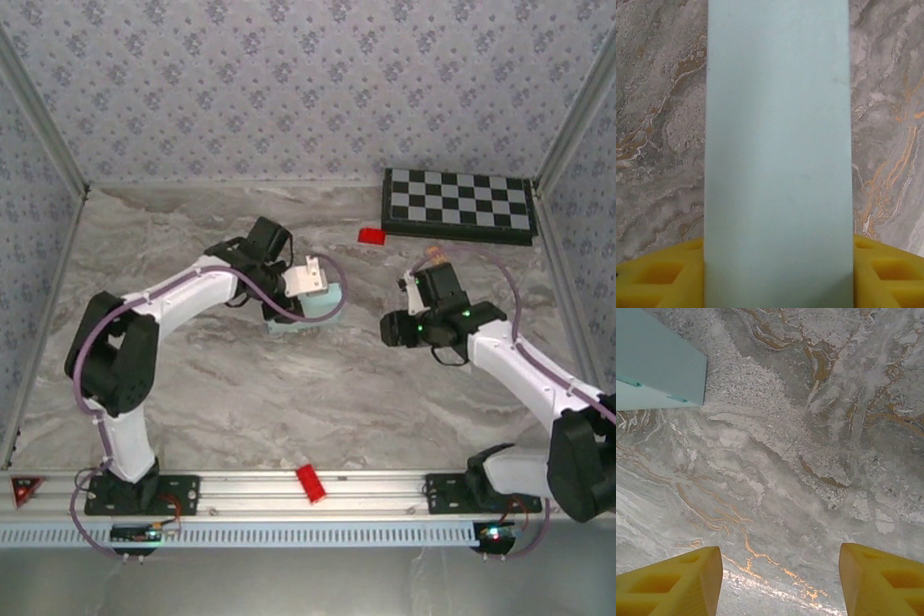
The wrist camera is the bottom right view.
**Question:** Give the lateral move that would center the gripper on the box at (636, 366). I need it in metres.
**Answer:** Left by 0.076 m.

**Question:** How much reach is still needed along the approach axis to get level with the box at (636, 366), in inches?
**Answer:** 2.9 in.

